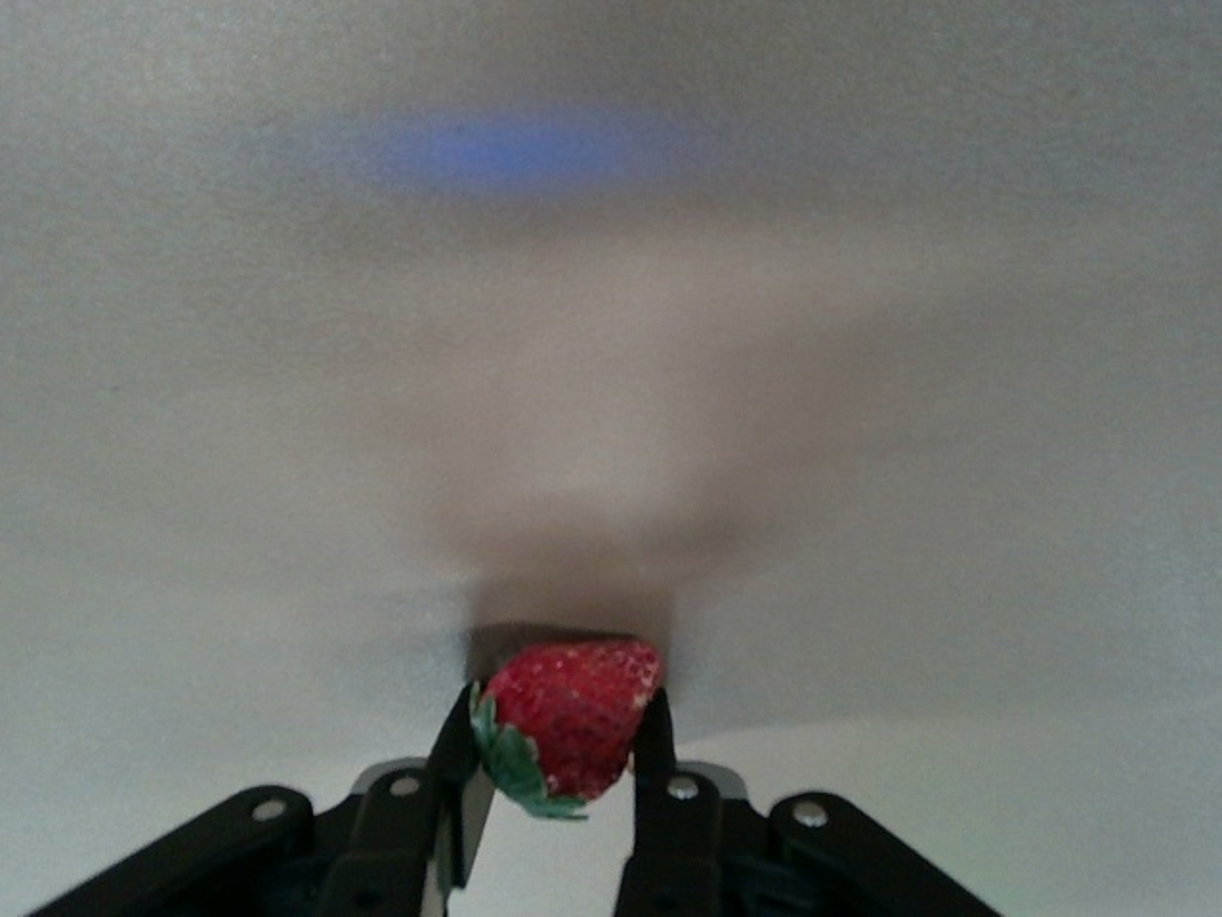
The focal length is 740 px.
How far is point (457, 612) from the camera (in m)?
0.142
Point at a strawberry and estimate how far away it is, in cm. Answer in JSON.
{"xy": [558, 715], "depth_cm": 13.1}
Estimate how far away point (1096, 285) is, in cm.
10.6
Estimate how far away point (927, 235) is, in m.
0.102
